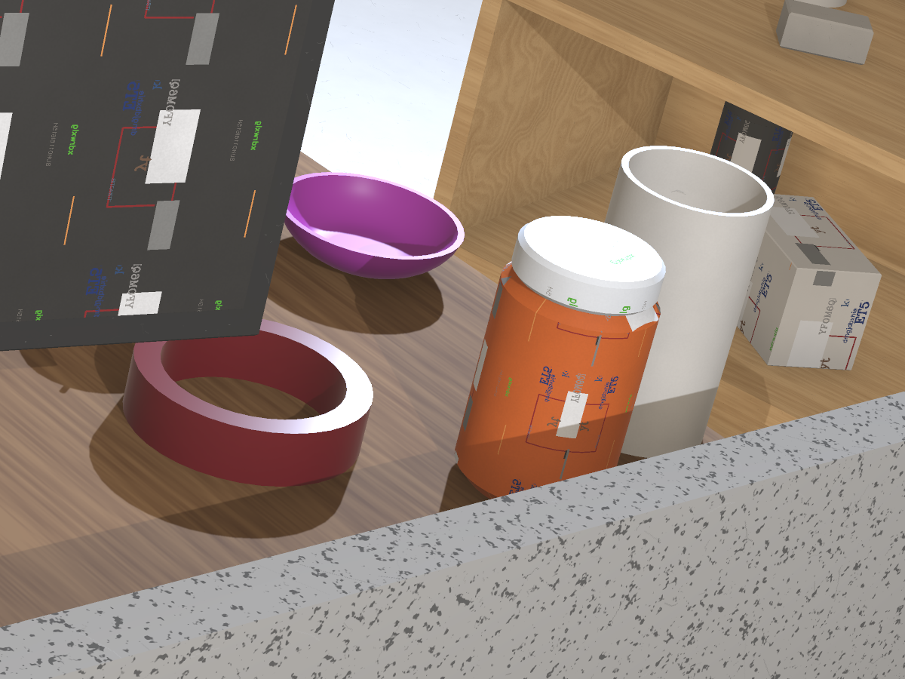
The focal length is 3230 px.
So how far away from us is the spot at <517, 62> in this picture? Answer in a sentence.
The range from the camera to the spot at <517, 62> is 2.30 m.
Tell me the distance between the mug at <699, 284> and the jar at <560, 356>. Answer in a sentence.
The mug at <699, 284> and the jar at <560, 356> are 0.10 m apart.
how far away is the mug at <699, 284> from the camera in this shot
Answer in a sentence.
Measured from the camera, the mug at <699, 284> is 1.32 m away.
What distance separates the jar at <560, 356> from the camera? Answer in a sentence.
Seen from the camera, the jar at <560, 356> lies at a depth of 1.25 m.
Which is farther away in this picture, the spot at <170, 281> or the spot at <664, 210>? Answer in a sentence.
As for the spot at <170, 281> and the spot at <664, 210>, the farther away is the spot at <664, 210>.
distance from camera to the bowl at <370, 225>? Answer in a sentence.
The estimated depth of the bowl at <370, 225> from the camera is 1.49 m.
